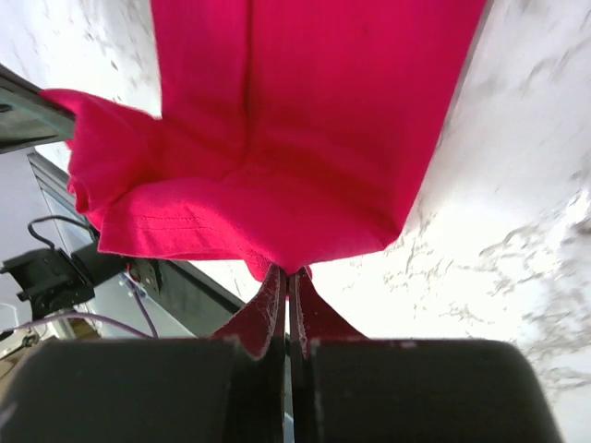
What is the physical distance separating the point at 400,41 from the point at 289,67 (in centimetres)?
7.1

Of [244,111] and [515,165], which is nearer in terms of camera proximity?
[515,165]

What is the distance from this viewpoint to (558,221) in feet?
0.56

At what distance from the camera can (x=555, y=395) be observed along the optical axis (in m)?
0.21

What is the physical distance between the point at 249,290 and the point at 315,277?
107 mm

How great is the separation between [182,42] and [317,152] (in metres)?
0.14

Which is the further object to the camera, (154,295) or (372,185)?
(154,295)

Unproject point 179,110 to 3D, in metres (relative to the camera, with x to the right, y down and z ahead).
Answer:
(-0.092, -0.091, 0.290)

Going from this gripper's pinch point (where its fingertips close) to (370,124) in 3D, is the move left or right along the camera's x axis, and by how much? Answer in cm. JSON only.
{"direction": "right", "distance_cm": 4.5}

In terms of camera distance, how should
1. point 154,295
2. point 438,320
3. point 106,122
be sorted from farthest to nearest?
1. point 154,295
2. point 438,320
3. point 106,122

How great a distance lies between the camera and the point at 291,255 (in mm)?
141

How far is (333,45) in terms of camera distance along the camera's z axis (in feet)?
0.64

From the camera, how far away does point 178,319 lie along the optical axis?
1.804 ft

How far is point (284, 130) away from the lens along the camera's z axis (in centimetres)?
24.0

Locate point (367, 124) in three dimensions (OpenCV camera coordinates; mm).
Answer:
(41, -55, 203)

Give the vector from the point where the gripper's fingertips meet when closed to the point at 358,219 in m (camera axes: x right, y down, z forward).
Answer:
(0.041, -0.023, 0.068)

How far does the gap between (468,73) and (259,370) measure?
17.2cm

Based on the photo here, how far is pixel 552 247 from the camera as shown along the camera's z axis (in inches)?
6.94

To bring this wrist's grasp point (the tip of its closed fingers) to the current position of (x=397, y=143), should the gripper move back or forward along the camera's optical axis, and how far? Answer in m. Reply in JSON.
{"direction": "forward", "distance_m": 0.048}

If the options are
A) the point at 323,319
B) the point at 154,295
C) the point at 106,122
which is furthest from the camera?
the point at 154,295

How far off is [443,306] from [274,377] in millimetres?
212

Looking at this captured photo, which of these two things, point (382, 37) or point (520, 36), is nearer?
point (520, 36)

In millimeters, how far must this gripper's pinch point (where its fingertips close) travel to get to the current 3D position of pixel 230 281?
266

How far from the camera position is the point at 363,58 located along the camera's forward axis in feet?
0.62

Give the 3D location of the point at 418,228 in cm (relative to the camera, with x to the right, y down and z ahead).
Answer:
(7.6, 0.4, 22.0)

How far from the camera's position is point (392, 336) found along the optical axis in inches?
10.93

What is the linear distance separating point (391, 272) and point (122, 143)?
195mm
